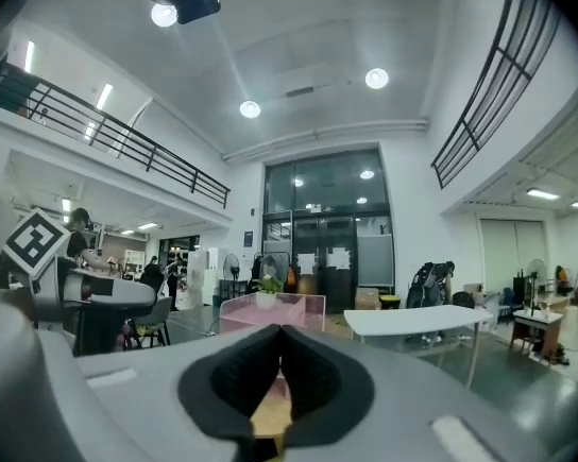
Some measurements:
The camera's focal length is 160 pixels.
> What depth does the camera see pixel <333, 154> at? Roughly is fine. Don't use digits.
Fifteen feet.
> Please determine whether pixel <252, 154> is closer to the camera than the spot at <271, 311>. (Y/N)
N.
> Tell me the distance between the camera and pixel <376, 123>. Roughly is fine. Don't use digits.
Twelve feet.
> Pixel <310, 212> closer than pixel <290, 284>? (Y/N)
N.
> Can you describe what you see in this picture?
A wide-angle view past my black gripper fingers shows a tall white indoor workspace with railed upper levels, large dark-framed glass doors, a white table, a pink partitioned piece of furniture with a potted plant, and people in the background.
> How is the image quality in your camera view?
Wide-angle distortion, somewhat soft and hazy
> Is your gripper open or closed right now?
The gripper looks closed or nearly closed, with its dark fingertips close together.
